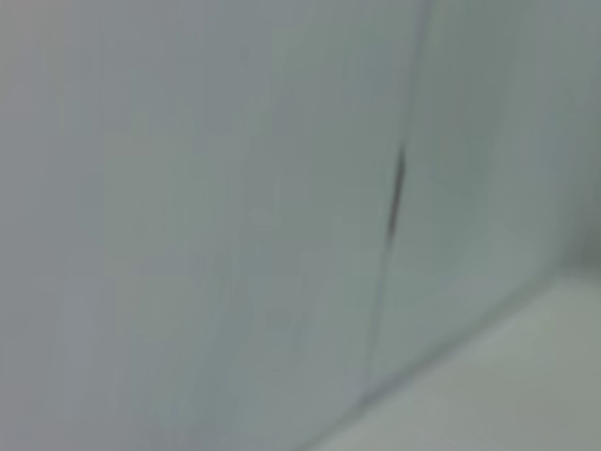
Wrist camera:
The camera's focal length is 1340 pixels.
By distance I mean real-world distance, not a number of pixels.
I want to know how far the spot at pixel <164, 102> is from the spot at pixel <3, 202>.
~2.8 inches
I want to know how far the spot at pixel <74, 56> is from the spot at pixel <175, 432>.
~7.3 inches
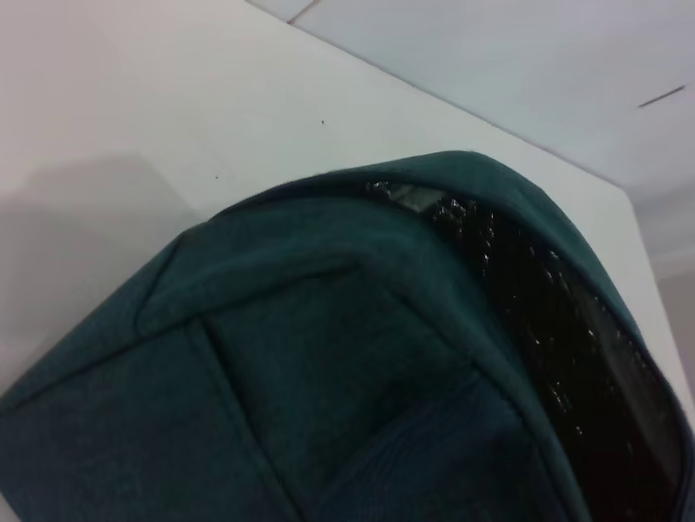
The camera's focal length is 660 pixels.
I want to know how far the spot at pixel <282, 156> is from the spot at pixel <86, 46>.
~4.8 inches
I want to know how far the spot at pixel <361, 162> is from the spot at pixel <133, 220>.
~7.5 inches
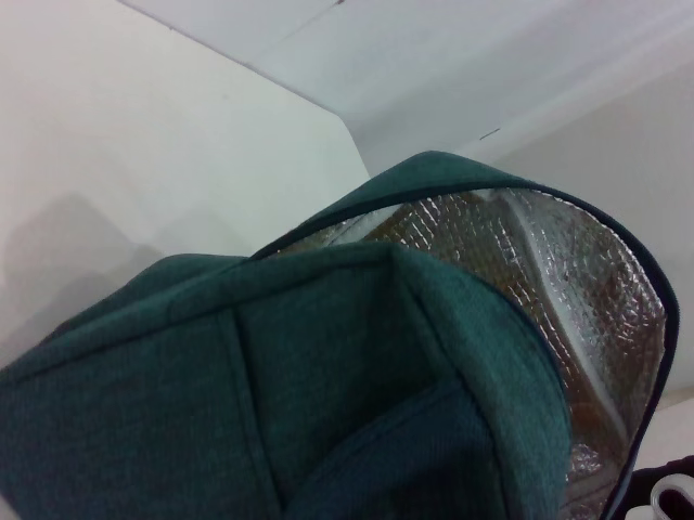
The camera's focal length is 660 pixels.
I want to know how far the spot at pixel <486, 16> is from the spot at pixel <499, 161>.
~25.6 inches
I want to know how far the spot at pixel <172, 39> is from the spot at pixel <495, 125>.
~29.4 inches
